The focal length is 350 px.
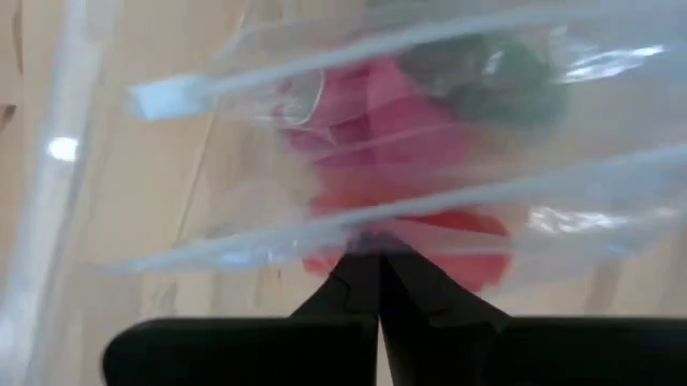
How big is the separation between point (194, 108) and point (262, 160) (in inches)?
2.09

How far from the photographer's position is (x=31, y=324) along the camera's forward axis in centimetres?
23.9

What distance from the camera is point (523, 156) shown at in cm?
18.8

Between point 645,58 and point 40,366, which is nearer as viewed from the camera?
point 645,58

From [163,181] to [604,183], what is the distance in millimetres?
252

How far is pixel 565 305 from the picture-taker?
20.1 cm

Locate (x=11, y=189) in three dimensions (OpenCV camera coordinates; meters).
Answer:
(-0.224, -0.001, 0.232)

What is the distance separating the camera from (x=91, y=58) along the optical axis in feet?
0.698

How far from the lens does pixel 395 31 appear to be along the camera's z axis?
0.186 metres

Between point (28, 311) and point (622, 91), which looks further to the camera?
point (28, 311)

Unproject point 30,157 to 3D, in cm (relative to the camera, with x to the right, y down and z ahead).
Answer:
(-20.7, -2.2, 22.7)

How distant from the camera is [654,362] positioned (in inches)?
1.35

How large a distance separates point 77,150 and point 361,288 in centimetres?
23.7

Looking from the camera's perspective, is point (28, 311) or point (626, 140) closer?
point (626, 140)

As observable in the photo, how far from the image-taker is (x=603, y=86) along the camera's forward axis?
7.28 inches

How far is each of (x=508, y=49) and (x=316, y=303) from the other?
179 millimetres

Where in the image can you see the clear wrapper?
(369,238)

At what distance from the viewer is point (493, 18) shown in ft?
0.594
